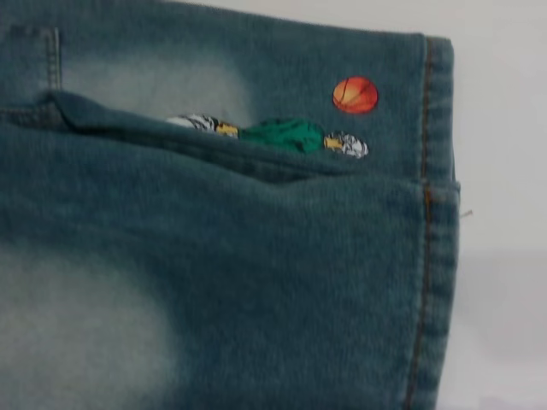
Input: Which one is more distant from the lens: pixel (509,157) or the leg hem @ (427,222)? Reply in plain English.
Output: For pixel (509,157) versus the leg hem @ (427,222), the deeper object is pixel (509,157).
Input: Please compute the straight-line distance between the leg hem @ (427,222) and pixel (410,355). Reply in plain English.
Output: A straight line from the leg hem @ (427,222) to pixel (410,355) would be 62 mm long.
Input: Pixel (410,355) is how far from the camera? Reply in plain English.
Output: Relative to the camera, pixel (410,355) sits at a depth of 241 mm.
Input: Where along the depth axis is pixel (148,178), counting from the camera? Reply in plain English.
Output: Pixel (148,178) lies at roughly 278 mm from the camera.
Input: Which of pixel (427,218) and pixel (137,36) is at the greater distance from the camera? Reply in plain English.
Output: Ranking pixel (427,218) and pixel (137,36) by depth, the farther comes out as pixel (137,36).
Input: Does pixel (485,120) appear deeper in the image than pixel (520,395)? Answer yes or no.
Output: yes
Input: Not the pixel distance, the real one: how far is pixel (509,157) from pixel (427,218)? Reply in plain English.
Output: The distance separating pixel (509,157) and pixel (427,218) is roughly 83 mm.
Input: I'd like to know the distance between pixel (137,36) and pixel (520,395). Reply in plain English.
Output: In the real scene, pixel (137,36) and pixel (520,395) are separated by 312 mm, point to point.
